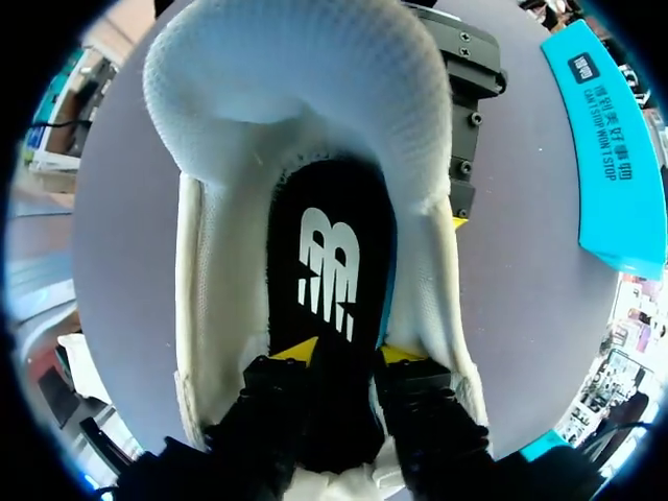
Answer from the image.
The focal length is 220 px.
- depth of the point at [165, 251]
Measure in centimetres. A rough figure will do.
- 12 cm.
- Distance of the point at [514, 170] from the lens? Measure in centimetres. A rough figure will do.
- The point at [514, 170] sits about 13 cm away.
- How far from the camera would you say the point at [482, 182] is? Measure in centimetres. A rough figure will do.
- Close to 13 cm.
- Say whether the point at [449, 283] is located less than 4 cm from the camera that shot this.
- no
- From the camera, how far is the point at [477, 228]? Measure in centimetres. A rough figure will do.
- The point at [477, 228] sits about 14 cm away.
